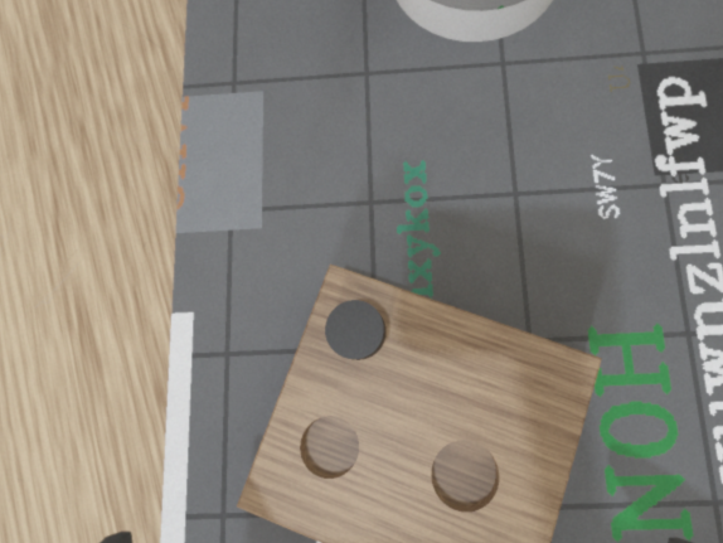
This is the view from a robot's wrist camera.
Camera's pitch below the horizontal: 78°
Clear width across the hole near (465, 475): 16 mm
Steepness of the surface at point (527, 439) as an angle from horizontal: 0°
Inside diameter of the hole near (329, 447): 14 mm
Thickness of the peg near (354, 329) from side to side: 14 mm
